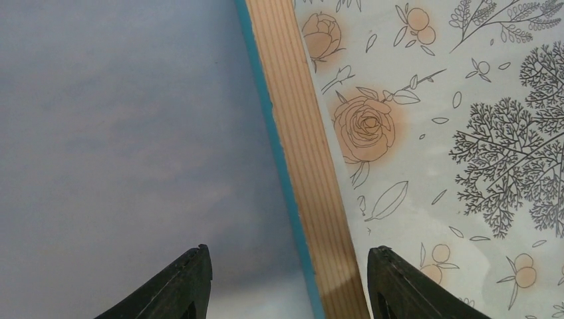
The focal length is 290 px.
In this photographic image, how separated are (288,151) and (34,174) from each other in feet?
0.28

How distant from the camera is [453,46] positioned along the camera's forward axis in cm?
12.3

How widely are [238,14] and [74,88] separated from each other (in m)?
0.06

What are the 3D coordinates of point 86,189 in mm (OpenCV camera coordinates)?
(-67, 10, 97)

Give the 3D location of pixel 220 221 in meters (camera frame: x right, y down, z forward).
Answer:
(-0.023, 0.023, 0.104)

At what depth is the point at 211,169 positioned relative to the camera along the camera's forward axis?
104 mm

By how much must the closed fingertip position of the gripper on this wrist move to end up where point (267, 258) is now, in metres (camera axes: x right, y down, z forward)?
(-0.008, 0.003, 0.012)

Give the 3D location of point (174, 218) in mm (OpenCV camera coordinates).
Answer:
(-39, 21, 102)

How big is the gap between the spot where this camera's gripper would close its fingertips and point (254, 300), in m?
0.02

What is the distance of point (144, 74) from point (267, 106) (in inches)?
1.80

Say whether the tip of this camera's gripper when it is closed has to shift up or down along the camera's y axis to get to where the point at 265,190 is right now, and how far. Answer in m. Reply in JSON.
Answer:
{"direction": "up", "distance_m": 0.023}

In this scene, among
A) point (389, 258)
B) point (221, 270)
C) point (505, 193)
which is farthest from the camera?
point (505, 193)

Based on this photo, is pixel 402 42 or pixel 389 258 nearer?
pixel 389 258

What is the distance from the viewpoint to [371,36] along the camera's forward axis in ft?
0.38

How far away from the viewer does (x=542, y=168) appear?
5.08 inches

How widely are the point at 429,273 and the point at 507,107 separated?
0.266 ft

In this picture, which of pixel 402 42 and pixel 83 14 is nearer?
pixel 83 14

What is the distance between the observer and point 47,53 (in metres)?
0.10

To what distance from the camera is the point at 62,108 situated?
97 mm

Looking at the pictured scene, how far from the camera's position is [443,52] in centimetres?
12.2

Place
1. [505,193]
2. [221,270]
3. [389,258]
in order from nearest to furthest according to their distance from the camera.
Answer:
[389,258], [221,270], [505,193]

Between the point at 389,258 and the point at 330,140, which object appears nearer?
the point at 389,258

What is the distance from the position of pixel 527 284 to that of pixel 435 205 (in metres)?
0.06

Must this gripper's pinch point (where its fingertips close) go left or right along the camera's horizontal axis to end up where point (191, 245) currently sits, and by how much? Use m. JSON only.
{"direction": "left", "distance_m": 0.035}

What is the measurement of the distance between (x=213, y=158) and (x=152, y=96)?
3.1 cm

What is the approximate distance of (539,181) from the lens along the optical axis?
129 millimetres

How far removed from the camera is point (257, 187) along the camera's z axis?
10.7cm
